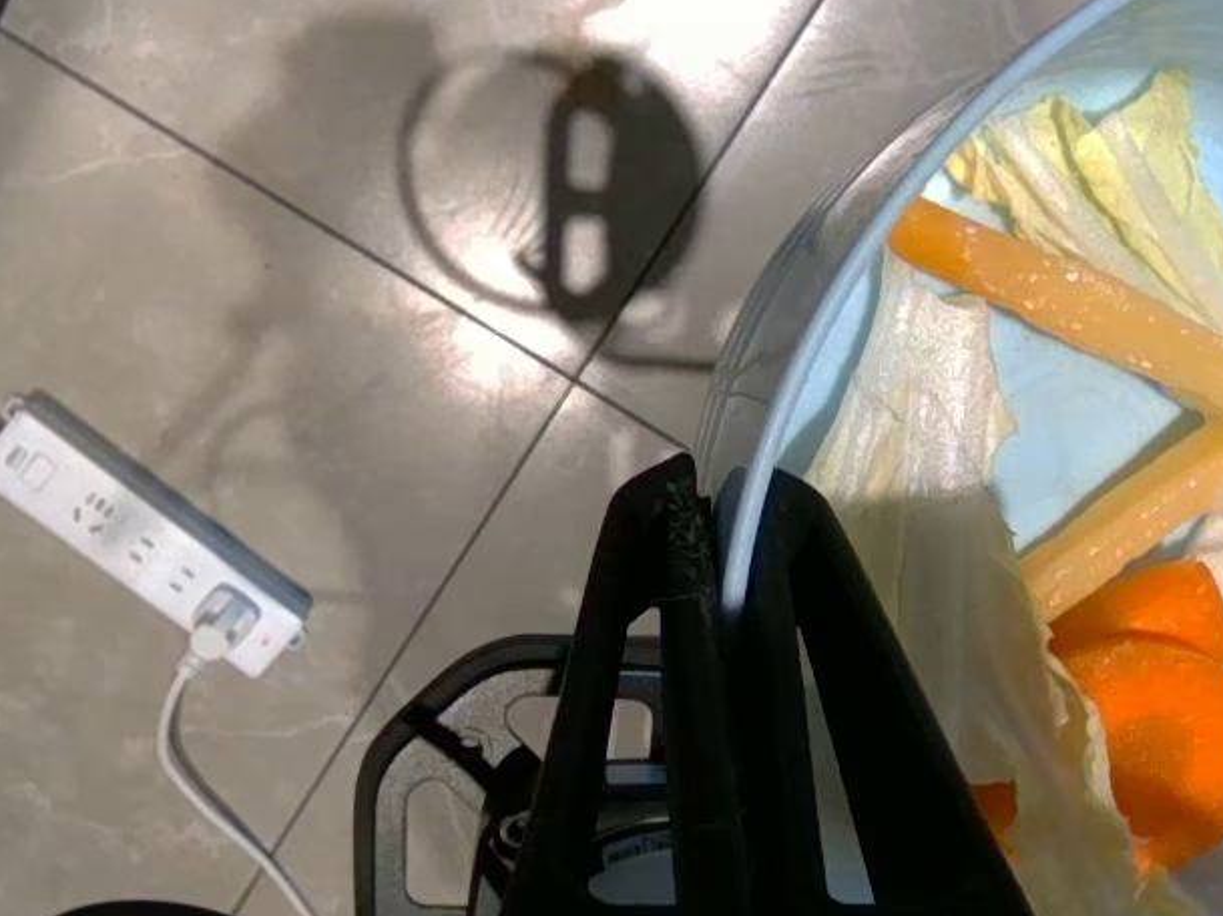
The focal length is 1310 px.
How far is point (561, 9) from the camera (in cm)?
70.5
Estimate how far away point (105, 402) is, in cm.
78.9
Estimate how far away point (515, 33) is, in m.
0.709
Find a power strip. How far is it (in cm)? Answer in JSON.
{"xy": [53, 465], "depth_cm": 77.2}
